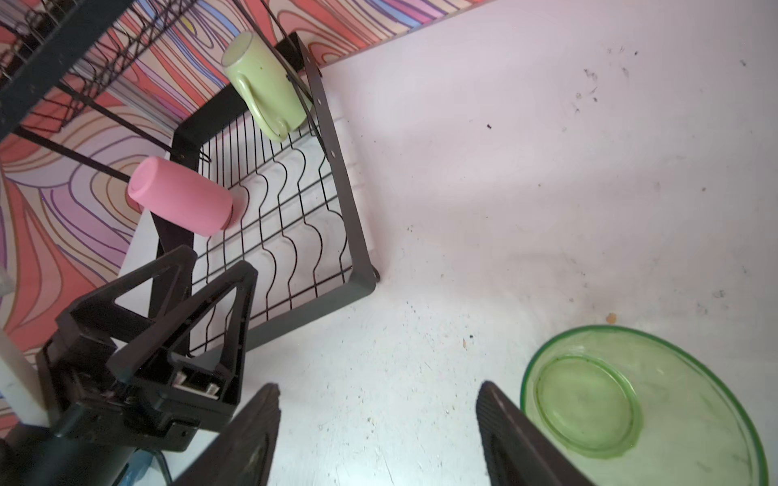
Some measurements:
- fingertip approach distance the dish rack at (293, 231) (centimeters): 25.7
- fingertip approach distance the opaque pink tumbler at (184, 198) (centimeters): 28.8
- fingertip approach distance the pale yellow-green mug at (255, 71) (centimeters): 34.0
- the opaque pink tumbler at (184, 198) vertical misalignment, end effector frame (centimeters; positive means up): -2.6
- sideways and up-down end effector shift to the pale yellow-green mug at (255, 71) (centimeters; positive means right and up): -14.5, +11.3
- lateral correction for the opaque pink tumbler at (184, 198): left
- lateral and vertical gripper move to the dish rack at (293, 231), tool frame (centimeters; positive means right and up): -9.9, -5.8
